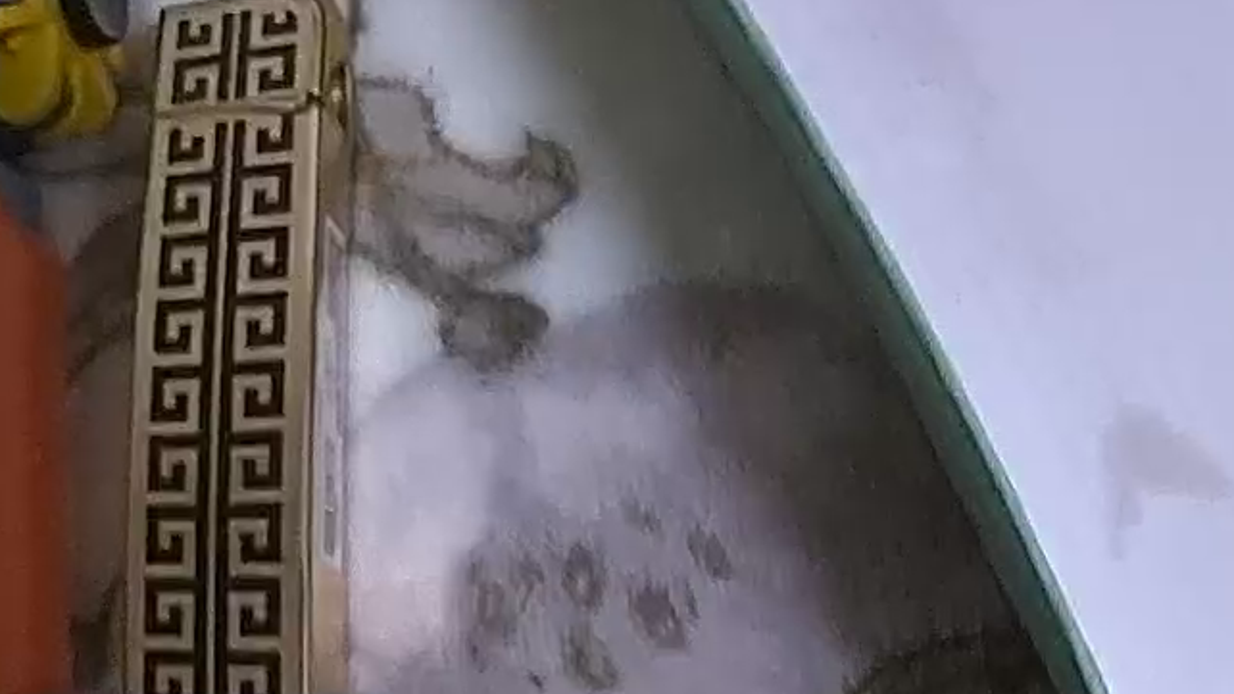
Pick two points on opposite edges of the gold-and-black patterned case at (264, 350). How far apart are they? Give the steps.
True size ≈ 2.2 cm
Endpoints: (135, 349), (343, 351)
Size in pixels = √((343 - 135)² + (351 - 349)²) = 208 px
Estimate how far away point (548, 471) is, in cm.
12.6
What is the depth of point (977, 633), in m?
0.116
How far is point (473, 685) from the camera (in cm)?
12.3
